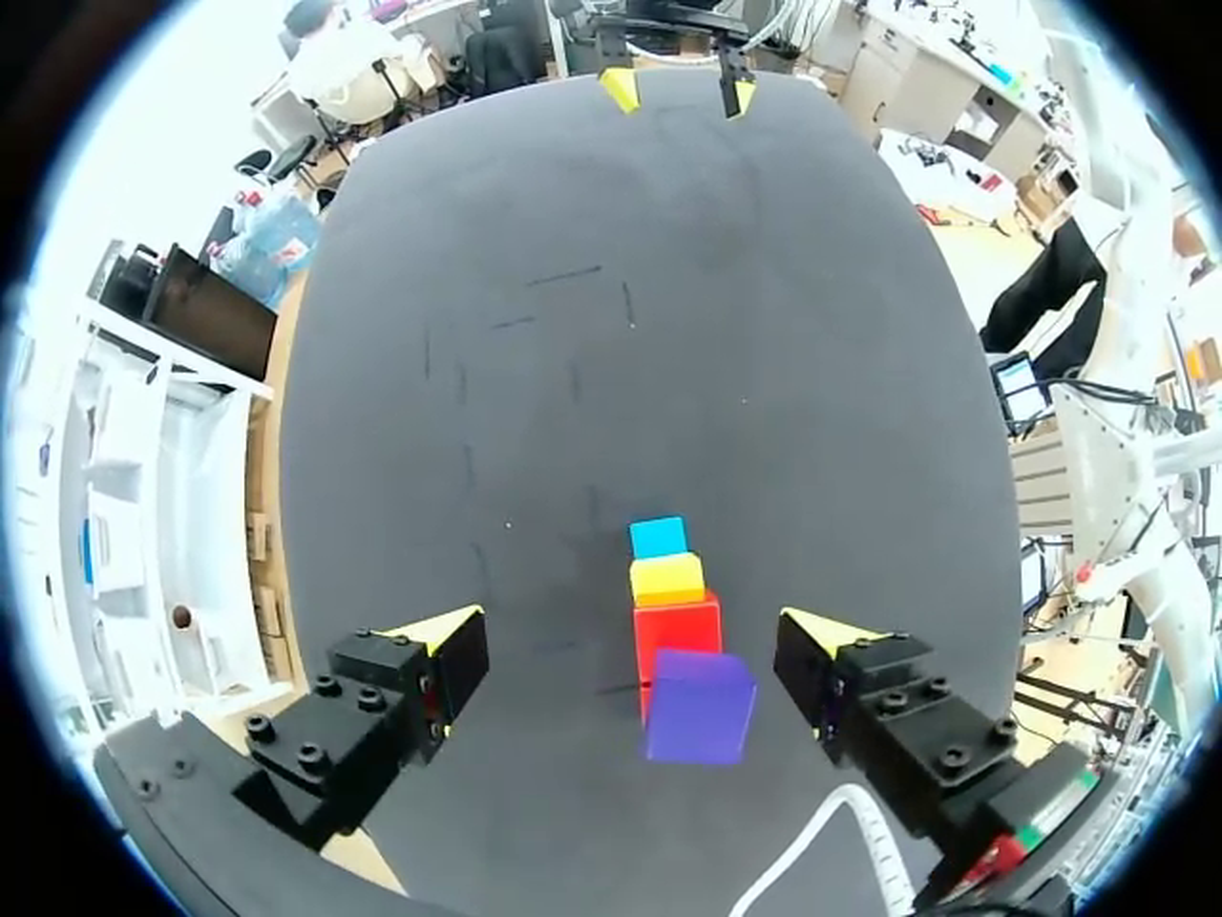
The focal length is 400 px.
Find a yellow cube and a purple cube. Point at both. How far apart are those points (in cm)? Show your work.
Yellow cube: pixel (663, 581), depth ≈ 16.5 cm
Purple cube: pixel (701, 702), depth ≈ 10.2 cm
Offset in the image plane ≈ 2.1 cm
Depth offset = 16.5 - 10.2 = 6.3 cm
Total distance = √(offset in the image plane² + depth offset²) = √(2.1² + 6.3²) = 6.6 cm
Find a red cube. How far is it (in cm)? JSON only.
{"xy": [690, 625], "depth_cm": 13.4}
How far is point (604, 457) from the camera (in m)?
0.266
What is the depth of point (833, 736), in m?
0.067
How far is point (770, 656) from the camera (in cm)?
24.2
